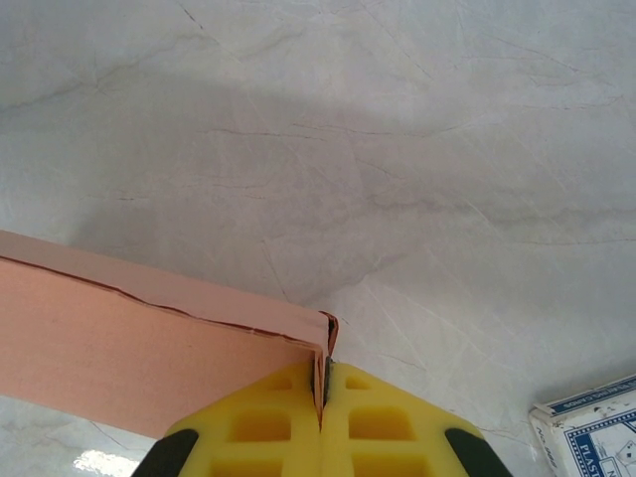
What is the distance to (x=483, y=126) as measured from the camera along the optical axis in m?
0.214

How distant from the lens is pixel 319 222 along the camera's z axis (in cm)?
21.0

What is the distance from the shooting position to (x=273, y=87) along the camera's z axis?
0.222 metres

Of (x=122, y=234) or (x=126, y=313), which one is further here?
(x=122, y=234)

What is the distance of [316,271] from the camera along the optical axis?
0.206 m

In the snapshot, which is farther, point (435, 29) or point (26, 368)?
point (435, 29)

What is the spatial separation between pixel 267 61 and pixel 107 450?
0.745ft

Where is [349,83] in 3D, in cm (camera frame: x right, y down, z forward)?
(2.0, -8.8, 22.0)

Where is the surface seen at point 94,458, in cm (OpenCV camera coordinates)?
(-11.2, 11.2, 19.8)

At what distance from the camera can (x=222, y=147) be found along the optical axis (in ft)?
0.715

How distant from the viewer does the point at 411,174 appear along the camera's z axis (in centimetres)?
21.1

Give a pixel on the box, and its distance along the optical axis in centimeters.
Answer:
(129,348), 10.4 centimeters

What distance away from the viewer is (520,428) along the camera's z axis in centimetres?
19.2

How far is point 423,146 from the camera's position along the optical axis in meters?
0.213

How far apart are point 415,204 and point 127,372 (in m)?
0.158

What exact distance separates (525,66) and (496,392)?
17.8cm

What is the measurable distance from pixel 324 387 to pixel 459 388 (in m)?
0.147

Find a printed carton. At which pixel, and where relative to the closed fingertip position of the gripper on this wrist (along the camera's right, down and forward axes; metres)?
(592, 426), offset (0.123, 0.048, 0.080)

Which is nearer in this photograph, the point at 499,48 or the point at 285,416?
the point at 285,416
